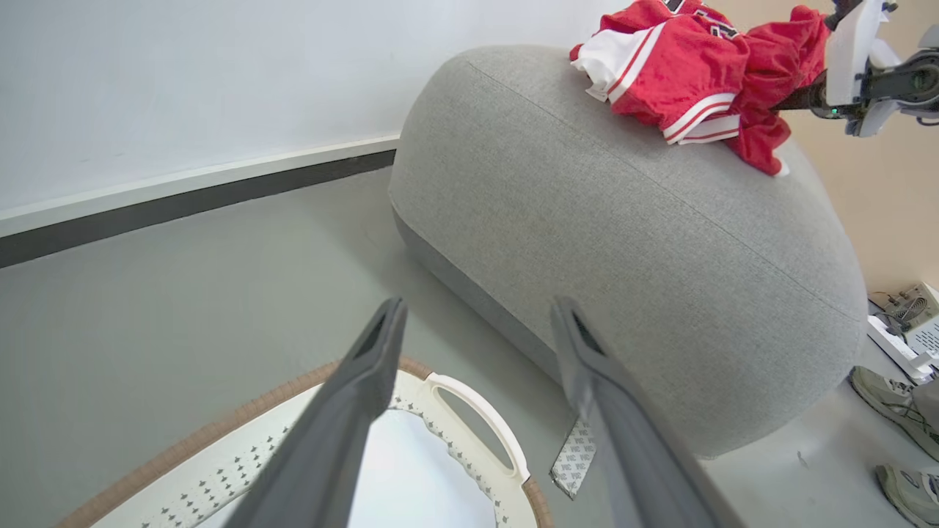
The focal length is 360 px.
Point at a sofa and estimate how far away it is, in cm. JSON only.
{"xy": [623, 242], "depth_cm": 34.9}
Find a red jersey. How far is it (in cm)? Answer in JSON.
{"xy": [660, 67], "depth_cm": 31.7}
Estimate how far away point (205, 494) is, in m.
0.26
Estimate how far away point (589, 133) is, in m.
0.36
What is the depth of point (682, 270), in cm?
33.1
